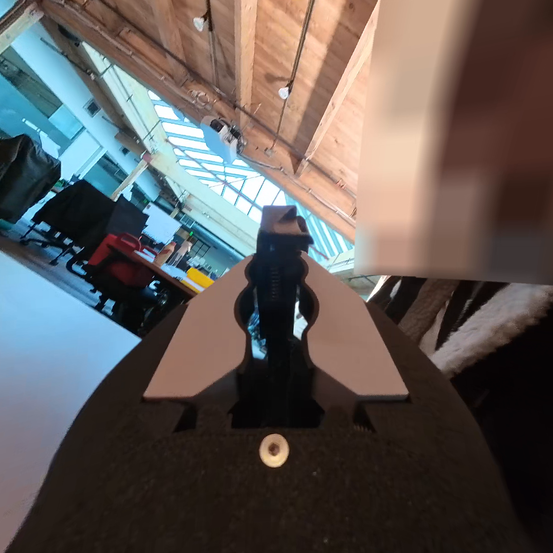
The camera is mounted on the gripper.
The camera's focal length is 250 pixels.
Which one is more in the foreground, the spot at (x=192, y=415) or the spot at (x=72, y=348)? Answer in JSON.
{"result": "spot at (x=192, y=415)"}
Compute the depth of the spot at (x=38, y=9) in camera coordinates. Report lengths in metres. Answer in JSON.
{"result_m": 3.95}
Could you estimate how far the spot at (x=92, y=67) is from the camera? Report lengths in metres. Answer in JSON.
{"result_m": 5.03}
